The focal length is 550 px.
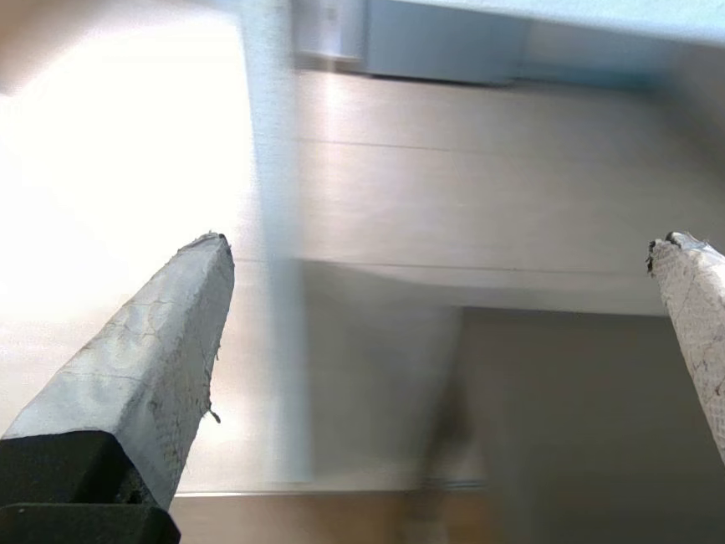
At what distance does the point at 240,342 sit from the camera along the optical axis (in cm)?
117.8

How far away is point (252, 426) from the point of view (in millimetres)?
1043

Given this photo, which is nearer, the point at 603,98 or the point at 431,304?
the point at 431,304

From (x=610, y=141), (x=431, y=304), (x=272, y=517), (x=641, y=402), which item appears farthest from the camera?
(x=610, y=141)

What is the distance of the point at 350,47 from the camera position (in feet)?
6.859

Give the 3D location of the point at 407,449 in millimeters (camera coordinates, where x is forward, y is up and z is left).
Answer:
(1051, -347, -90)

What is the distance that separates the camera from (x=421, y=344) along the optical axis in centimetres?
123.9

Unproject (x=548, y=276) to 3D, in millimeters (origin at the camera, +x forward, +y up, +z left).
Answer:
(1418, -12, -495)

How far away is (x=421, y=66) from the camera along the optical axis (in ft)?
7.016

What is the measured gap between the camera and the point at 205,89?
1.943 metres

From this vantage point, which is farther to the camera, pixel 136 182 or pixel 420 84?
pixel 420 84

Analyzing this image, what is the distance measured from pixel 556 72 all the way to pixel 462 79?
436 millimetres

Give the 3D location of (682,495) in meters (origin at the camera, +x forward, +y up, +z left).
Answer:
(0.392, -0.169, -0.243)

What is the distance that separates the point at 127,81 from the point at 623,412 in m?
1.971

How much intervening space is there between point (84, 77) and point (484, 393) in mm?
1982

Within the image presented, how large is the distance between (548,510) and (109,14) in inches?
101.39

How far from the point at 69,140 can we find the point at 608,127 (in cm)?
182.8

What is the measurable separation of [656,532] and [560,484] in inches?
2.81

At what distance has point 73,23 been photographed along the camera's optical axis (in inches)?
87.98

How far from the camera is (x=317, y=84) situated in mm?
2068

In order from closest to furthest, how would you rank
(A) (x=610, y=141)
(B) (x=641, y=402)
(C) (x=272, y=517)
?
(B) (x=641, y=402), (C) (x=272, y=517), (A) (x=610, y=141)

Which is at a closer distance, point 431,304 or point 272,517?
point 272,517

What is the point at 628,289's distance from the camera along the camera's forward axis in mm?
1397
